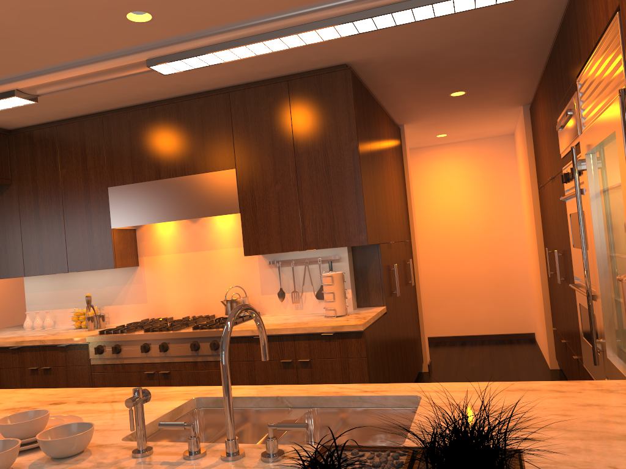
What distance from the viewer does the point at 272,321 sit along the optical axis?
3.68 metres

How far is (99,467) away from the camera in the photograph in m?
1.27

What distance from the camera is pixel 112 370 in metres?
3.73

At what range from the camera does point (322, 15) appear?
1.10 metres

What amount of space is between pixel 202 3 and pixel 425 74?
198 cm

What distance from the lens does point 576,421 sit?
4.21 feet

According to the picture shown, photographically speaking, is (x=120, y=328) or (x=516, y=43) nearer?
(x=516, y=43)

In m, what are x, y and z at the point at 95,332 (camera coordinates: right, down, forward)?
(-1.61, 0.72, 4.00)

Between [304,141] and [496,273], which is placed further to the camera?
[496,273]

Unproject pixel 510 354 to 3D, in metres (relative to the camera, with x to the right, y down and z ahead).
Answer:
(2.21, 1.34, 6.05)

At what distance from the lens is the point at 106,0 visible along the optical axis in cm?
246

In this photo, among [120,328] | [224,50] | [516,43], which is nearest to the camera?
[224,50]

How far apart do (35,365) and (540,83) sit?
439 cm

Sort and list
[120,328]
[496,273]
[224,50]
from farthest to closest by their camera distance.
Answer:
[496,273]
[120,328]
[224,50]

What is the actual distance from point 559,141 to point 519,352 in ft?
10.8

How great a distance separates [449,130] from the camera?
245 inches

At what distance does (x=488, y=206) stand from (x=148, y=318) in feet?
14.9

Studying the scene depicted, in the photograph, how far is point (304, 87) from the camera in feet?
12.0

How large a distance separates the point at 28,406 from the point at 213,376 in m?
1.63

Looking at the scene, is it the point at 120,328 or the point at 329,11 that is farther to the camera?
the point at 120,328

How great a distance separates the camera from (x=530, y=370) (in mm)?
5297

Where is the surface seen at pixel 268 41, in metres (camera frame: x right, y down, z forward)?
(-0.10, -0.43, 1.19)

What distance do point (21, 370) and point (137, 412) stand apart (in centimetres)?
319
